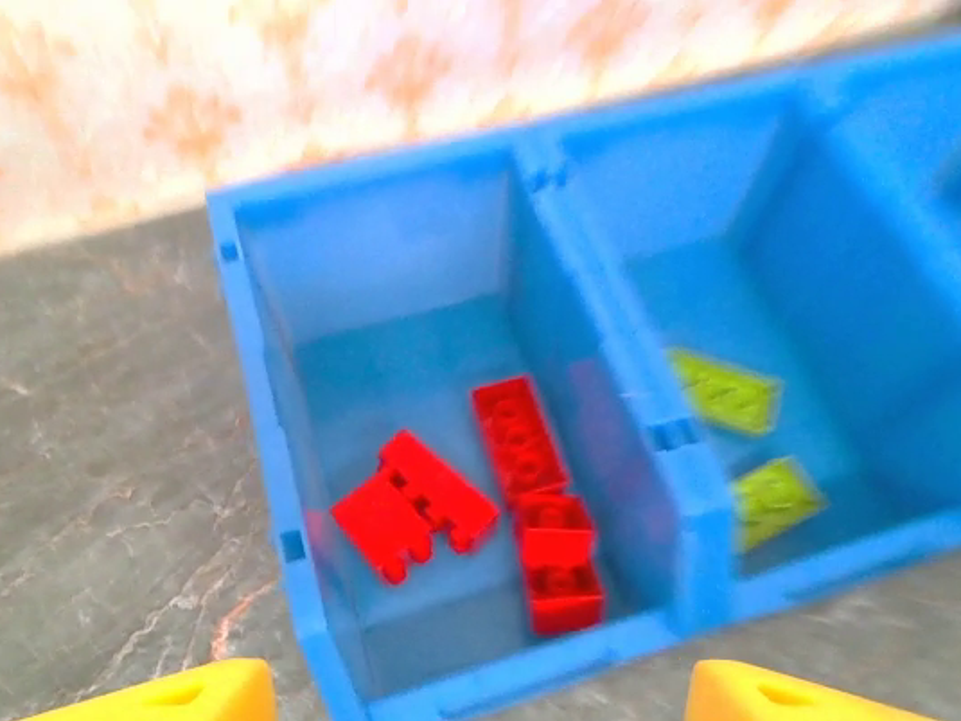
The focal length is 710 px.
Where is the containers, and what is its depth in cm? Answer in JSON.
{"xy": [264, 412], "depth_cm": 26.7}
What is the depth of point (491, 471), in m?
0.375
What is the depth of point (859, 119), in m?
0.343
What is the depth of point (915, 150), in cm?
42.8
